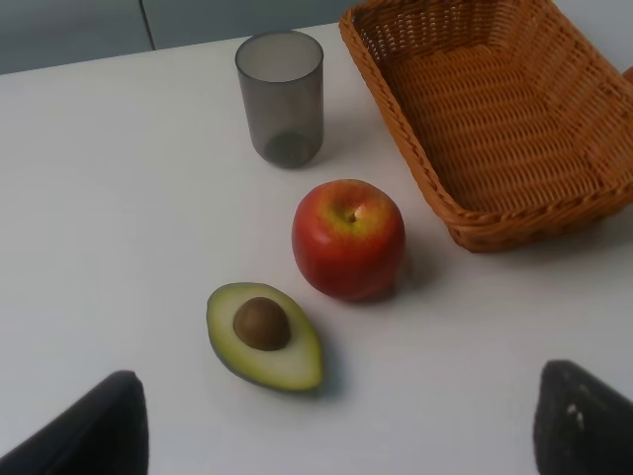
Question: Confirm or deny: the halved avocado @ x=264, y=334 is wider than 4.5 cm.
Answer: Yes

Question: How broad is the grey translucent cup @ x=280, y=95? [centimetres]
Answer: 6.1 cm

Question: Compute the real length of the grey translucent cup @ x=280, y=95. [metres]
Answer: 0.106 m

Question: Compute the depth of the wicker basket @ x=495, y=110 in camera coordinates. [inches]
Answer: 21.0 in

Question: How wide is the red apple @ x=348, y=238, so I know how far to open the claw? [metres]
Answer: 0.075 m

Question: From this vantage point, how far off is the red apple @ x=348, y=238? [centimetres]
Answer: 37.6 cm

